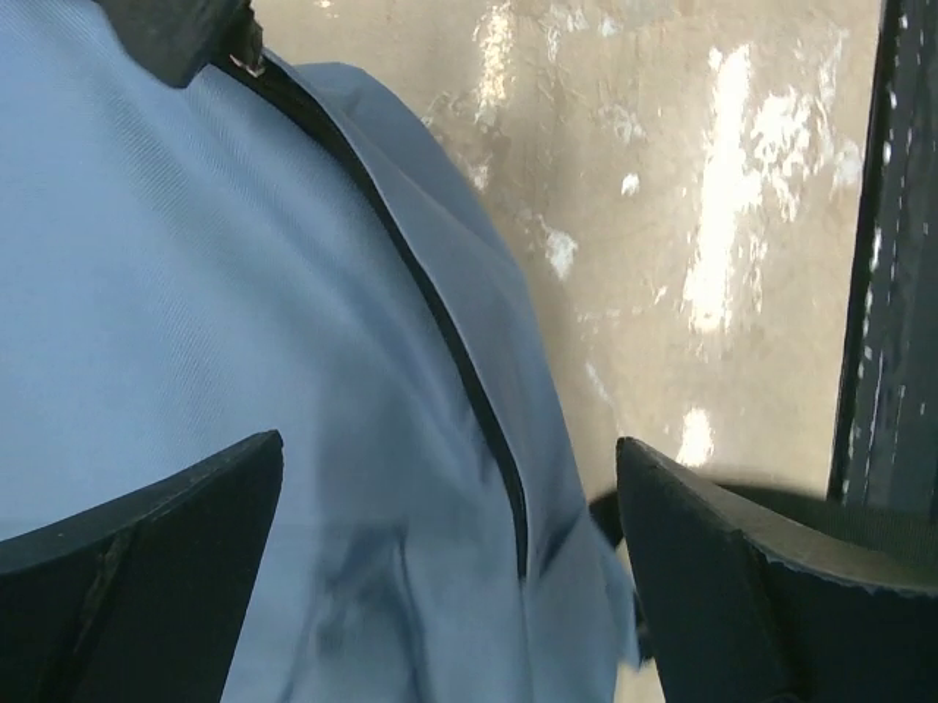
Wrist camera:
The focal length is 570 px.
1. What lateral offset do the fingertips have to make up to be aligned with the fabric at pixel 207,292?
Left 7.3 centimeters.
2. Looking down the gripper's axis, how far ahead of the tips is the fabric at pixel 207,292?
4.9 centimeters.
